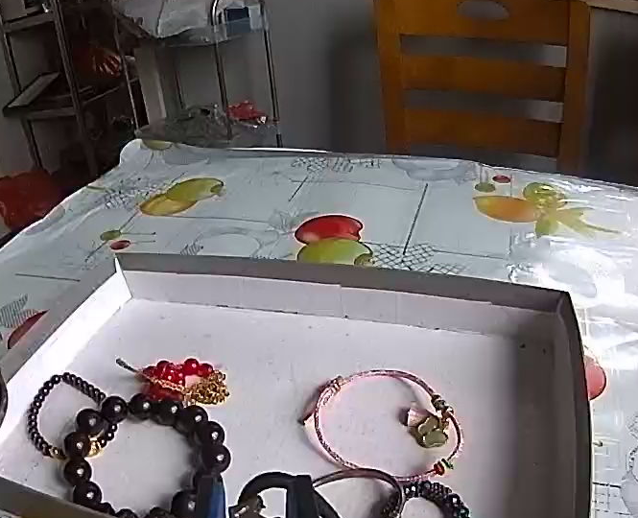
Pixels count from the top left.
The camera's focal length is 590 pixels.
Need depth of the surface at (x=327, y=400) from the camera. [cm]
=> About 29.9 cm
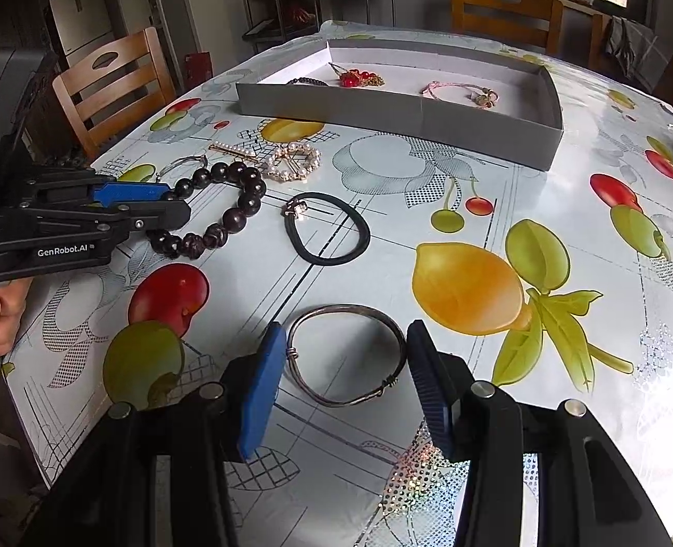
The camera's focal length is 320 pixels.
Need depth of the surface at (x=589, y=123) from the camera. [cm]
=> About 24.1 cm
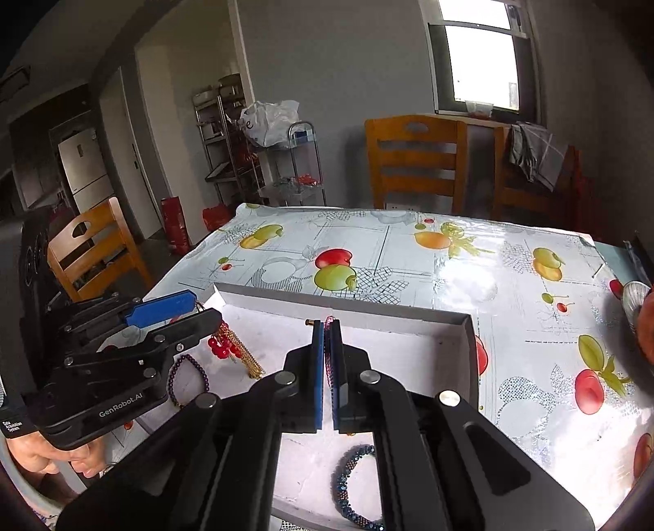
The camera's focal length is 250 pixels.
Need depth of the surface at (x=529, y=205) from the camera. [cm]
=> About 73.5 cm
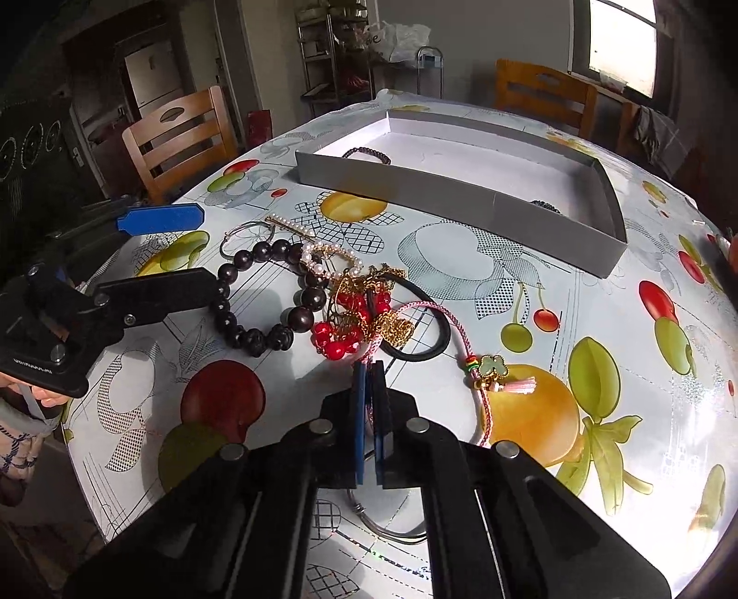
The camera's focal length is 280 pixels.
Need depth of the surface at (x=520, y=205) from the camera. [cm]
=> About 16.1 cm
